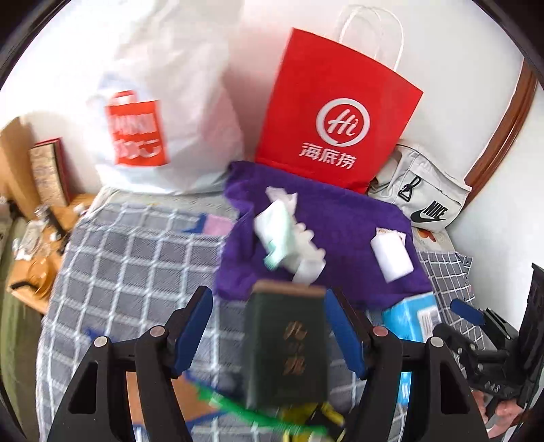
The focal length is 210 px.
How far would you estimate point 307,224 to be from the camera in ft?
1.088

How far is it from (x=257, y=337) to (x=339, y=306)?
0.100 m

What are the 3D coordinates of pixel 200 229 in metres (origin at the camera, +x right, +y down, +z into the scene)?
(-0.095, -0.009, 0.281)

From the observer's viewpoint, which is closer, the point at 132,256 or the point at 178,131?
the point at 178,131

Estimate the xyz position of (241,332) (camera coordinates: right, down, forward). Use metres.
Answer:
(-0.031, 0.108, 0.217)

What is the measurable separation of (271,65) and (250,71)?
0.129ft

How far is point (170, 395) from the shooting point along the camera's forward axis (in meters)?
0.043

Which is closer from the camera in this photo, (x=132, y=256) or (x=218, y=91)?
(x=218, y=91)

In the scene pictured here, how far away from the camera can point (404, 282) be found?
306mm

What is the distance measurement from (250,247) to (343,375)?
20.5 cm

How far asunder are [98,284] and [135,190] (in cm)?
15.8

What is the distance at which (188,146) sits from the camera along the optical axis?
0.692ft

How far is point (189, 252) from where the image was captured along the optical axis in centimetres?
25.7

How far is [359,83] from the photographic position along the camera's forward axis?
212 millimetres

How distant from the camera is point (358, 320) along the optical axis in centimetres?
8.0

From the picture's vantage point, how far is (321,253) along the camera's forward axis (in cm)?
26.0

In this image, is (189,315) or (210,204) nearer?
(189,315)
